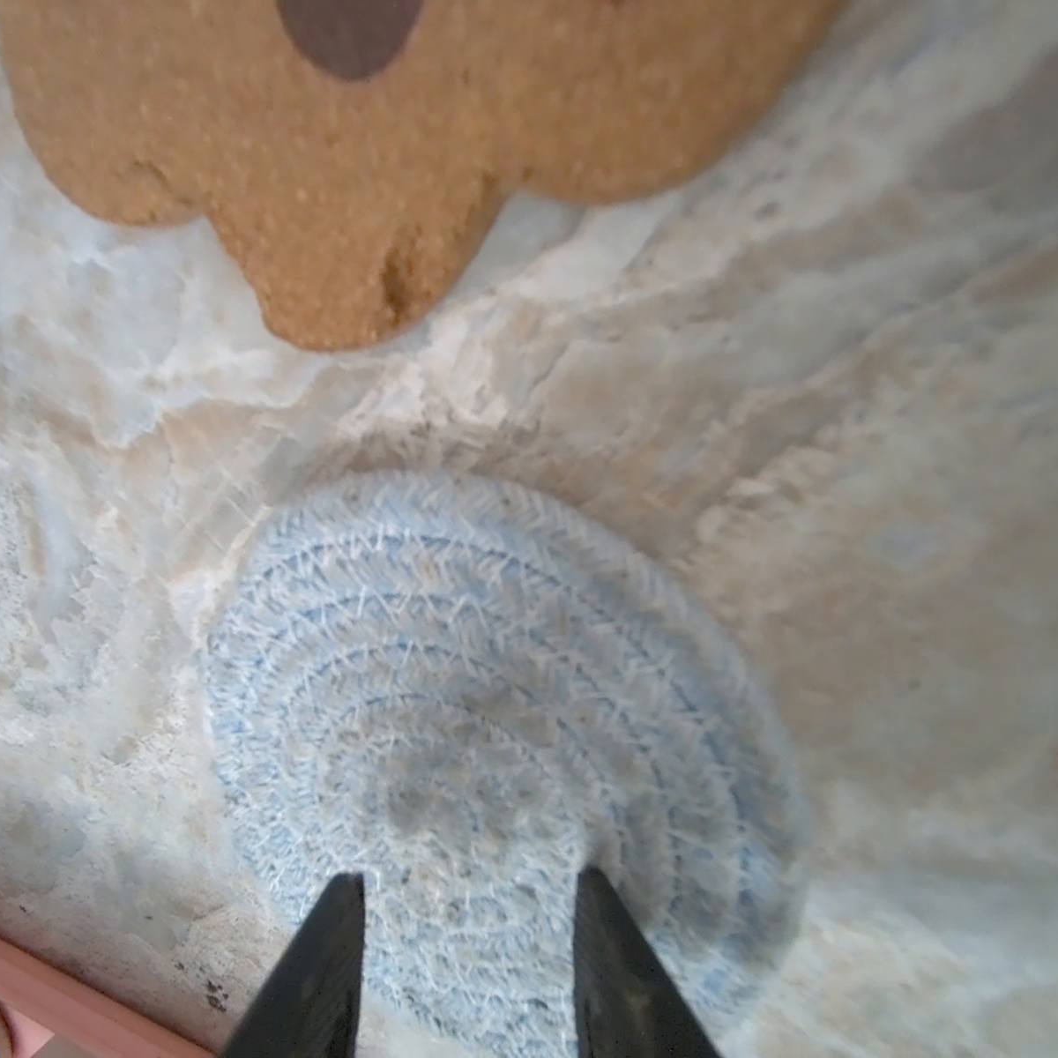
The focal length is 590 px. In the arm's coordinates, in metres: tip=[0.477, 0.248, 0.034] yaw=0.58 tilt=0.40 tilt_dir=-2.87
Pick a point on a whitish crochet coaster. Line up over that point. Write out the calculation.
Whitish crochet coaster: pixel (494, 714)
Going straight down, the gripper lands at: (464, 873)
Gap right in the picture ≈ 0.004 m
Gap up in the picture ≈ 0.030 m
Picture right, in the arm's axes = (cos(yaw), sin(yaw)) = (cos(0.58), sin(0.58)) = (0.836, 0.548)
Picture up, in the arm's axes = (-sin(yaw), cos(yaw)) = (-0.548, 0.836)
Move = gap right * picture right + gap up * picture up = 0.004 * (0.836, 0.548) + 0.030 * (-0.548, 0.836) = (-0.013, 0.027) m
Target = tip + move = (0.477, 0.248) + (-0.013, 0.027) = (0.464, 0.275) m
Distance to move = sqrt((-0.013)^2 + 0.027^2) = 0.030 m
Lined up already (within 0.02 m)? 0.030 >= 0.02, so no
